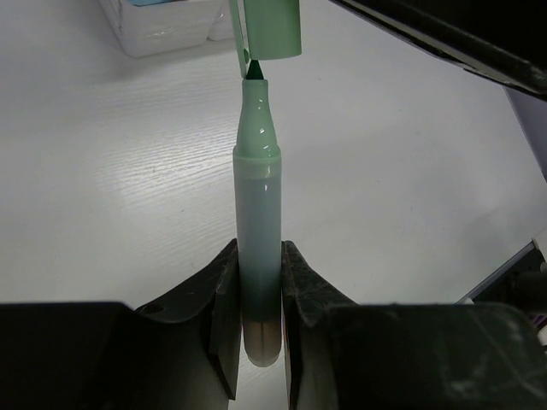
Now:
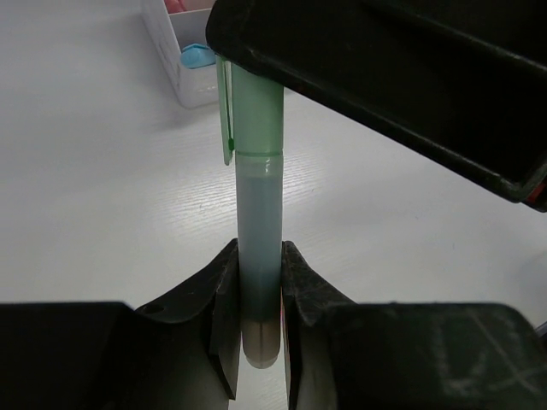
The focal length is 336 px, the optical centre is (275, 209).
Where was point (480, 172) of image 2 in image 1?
moved
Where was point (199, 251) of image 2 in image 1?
[155, 220]
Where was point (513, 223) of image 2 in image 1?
[463, 186]
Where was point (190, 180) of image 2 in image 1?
[140, 141]
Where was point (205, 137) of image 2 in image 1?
[155, 93]
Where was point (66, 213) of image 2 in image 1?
out of view
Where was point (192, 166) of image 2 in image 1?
[142, 126]
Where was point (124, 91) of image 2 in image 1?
[51, 32]
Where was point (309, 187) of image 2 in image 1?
hidden
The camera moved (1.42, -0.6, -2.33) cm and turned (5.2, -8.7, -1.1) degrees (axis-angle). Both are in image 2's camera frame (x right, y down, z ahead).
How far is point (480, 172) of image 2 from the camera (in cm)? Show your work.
Same point in image 1: it moved, so can't triangulate
Depth by eye ~ 7.1 cm
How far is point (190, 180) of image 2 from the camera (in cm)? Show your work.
Same point in image 1: (140, 141)
Lens distortion: small
Corrected for the turn = (140, 141) rotated by (-5.2, 8.7, 1.1) degrees = (199, 173)
Disparity in x = 199 - 190 = 9 px, too small to triangulate
Depth by eye ~ 36.2 cm
